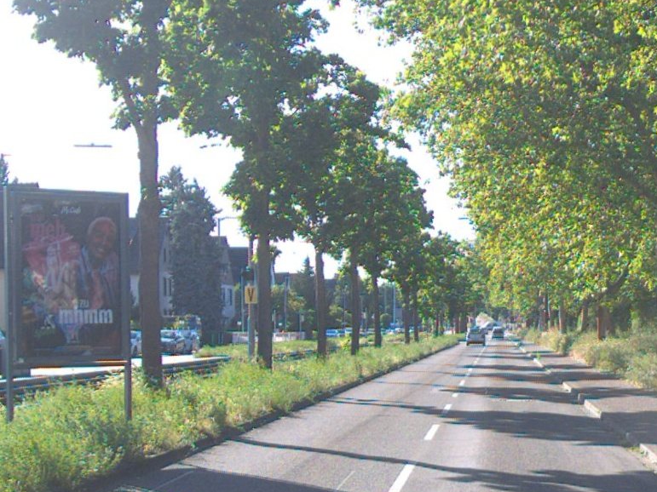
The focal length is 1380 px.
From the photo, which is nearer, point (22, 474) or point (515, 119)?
point (22, 474)

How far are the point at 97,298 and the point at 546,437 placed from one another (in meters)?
6.30

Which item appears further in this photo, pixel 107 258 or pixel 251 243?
pixel 251 243

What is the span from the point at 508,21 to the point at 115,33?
557cm

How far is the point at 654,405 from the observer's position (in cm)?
2431

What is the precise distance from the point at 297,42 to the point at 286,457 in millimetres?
15027

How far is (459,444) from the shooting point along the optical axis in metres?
18.1

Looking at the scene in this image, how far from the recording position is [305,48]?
98.9ft

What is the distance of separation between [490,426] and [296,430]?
296 centimetres

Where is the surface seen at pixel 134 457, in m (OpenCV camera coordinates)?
(-2.02, 2.13, 14.80)

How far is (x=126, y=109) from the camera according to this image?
21.0 metres

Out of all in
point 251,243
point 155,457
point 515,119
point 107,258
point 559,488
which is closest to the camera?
point 559,488

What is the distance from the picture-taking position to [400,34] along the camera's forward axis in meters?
39.0

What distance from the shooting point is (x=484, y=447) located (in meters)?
17.3

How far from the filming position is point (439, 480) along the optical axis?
1360 centimetres

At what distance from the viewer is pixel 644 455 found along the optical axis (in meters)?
16.0

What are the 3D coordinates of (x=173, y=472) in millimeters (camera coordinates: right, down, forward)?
(-1615, 2277, 14744)

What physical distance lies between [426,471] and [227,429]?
5453mm

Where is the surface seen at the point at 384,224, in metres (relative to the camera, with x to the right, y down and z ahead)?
(2.10, -0.78, 51.27)

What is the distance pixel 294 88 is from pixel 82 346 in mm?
17358

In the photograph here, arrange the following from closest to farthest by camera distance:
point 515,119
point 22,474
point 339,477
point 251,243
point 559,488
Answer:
point 22,474 < point 559,488 < point 339,477 < point 251,243 < point 515,119

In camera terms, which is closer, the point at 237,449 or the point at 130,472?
the point at 130,472

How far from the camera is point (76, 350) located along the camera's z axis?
1658 cm
